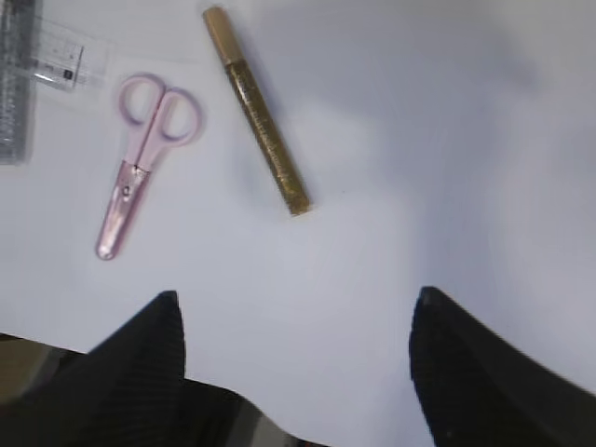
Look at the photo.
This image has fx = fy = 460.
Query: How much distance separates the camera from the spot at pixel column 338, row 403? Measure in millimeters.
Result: Approximately 315 mm.
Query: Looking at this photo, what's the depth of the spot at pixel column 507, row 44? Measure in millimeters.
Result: Approximately 260 mm.
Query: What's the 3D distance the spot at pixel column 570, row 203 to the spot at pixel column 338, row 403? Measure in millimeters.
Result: Approximately 196 mm.
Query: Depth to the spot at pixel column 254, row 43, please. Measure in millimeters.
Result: Approximately 272 mm.
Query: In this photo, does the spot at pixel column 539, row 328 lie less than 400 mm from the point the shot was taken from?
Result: Yes.
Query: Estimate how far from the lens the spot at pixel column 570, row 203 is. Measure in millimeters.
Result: Approximately 274 mm.
